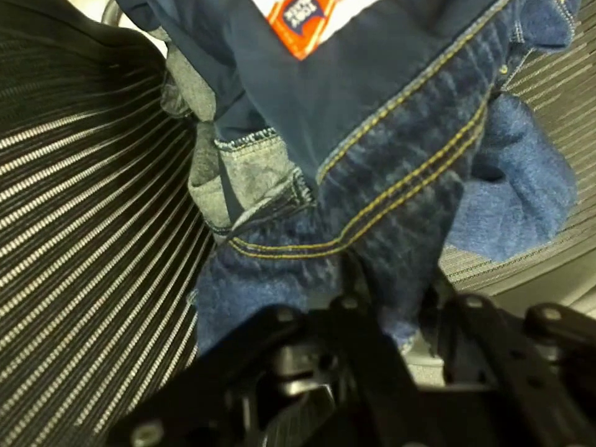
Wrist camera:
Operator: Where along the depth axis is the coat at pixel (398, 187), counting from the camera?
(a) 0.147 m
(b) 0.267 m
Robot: a
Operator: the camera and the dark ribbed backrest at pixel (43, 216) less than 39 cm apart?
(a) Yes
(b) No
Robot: a
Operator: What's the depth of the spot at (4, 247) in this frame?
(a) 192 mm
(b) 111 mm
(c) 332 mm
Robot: a
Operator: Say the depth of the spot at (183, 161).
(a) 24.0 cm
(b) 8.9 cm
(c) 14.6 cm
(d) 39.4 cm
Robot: d
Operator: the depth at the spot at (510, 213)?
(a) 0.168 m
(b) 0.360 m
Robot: b
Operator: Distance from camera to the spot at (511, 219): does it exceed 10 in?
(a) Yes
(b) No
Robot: a
